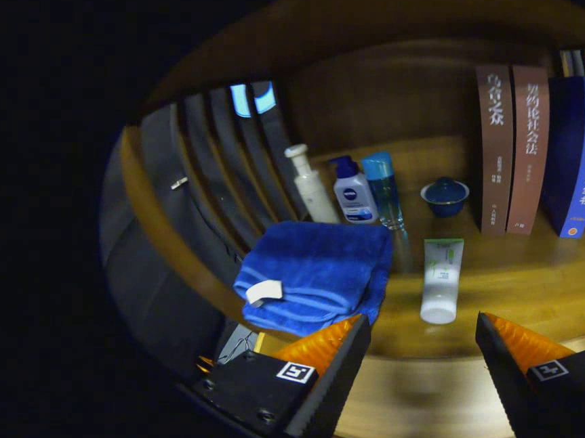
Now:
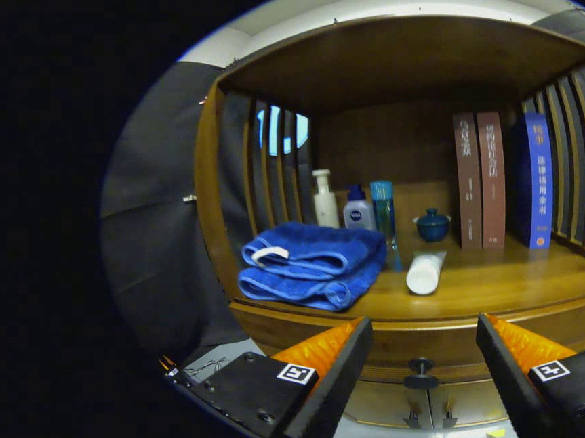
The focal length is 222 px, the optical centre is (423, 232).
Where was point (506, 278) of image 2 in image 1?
[531, 297]
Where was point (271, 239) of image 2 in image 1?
[258, 264]
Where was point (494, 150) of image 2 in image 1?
[536, 120]
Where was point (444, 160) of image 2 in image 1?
[459, 109]
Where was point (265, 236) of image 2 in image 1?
[251, 263]
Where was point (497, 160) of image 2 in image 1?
[540, 133]
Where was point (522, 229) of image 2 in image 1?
[554, 208]
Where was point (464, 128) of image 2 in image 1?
[494, 87]
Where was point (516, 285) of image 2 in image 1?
[540, 309]
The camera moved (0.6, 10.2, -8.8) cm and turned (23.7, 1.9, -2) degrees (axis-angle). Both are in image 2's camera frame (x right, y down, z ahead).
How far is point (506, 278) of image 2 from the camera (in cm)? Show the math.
Same point in image 1: (531, 297)
Lens distortion: too large to triangulate
Estimated depth: about 25.7 cm
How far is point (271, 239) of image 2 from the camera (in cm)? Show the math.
Same point in image 1: (258, 264)
Lens distortion: too large to triangulate
Estimated depth: about 25.4 cm
